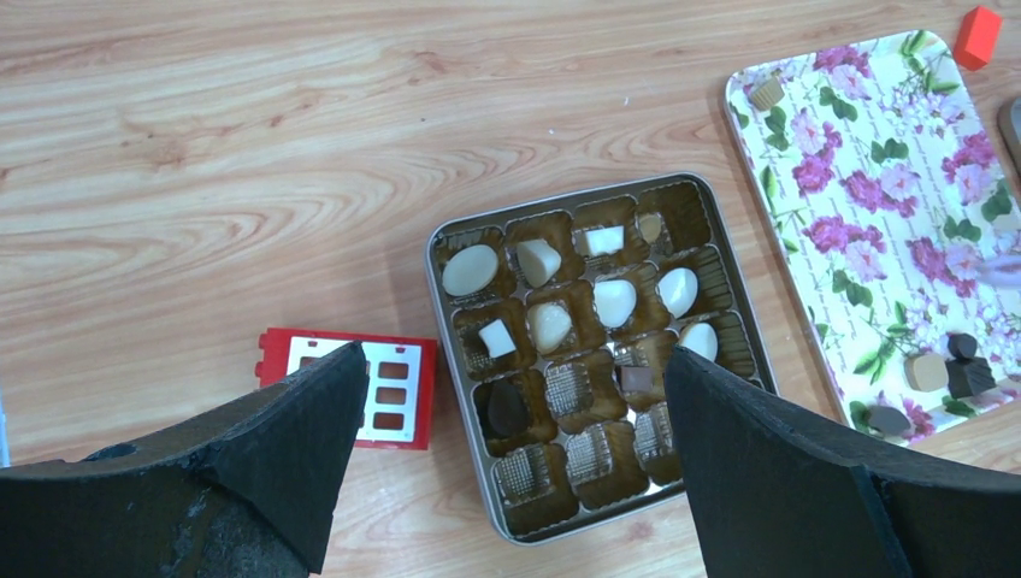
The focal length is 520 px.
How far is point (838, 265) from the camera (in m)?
0.389
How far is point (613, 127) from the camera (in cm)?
38.3
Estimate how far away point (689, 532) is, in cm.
34.4
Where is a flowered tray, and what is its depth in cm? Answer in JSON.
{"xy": [887, 199], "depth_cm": 40.5}
